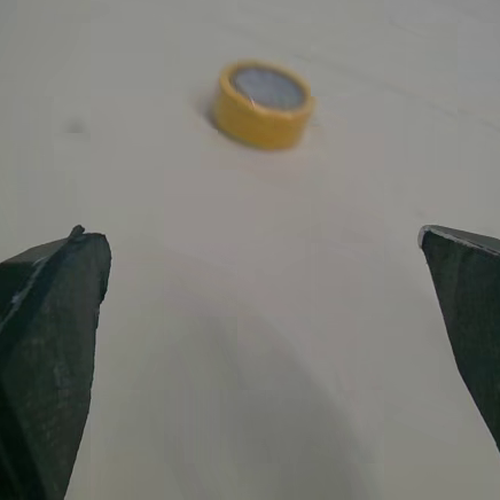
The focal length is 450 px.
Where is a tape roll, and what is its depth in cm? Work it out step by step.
Position in the image: (263, 102)
Endpoints: (220, 89), (306, 120)
Size in the image = sqrt((306 - 220)^2 + (120 - 89)^2) = 91 px
Actual size: about 4.3 cm
Distance = focal length * actual size / size in the image = 450 * 4.3 / 91 = 21.3 cm
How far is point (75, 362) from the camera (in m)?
0.075
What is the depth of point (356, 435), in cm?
12.0
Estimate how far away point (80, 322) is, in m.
0.080
